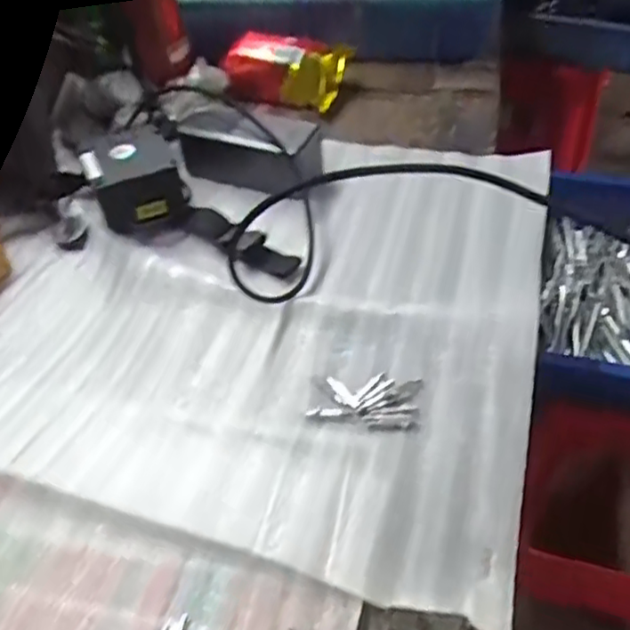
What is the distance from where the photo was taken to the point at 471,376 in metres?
0.428

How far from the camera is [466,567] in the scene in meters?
0.354

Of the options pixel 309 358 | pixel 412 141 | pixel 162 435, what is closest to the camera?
pixel 162 435

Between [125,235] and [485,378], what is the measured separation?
322mm

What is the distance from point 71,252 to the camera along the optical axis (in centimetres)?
54.3

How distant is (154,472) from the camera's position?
392 mm

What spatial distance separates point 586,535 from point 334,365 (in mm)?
690

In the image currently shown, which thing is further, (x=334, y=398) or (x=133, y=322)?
(x=133, y=322)

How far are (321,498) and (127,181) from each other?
1.014 ft

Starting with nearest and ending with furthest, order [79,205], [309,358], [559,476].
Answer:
[309,358] < [79,205] < [559,476]

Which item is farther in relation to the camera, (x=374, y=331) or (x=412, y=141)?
(x=412, y=141)

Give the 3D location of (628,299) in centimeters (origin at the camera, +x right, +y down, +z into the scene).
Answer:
(30.9, -1.5, 62.9)

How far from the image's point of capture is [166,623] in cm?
34.0

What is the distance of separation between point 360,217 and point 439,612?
1.113ft

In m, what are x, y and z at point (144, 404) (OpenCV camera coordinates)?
(-0.115, 0.061, 0.432)

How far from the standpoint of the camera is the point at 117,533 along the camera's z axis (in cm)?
37.5

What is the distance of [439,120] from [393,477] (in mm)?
424

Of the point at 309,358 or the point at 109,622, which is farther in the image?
the point at 309,358

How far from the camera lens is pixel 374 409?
1.381ft

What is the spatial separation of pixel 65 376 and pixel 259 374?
13.7cm

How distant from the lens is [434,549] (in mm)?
363

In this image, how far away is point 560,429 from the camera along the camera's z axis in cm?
60.8

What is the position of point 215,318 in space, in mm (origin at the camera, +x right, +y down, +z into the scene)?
(-74, 2, 475)
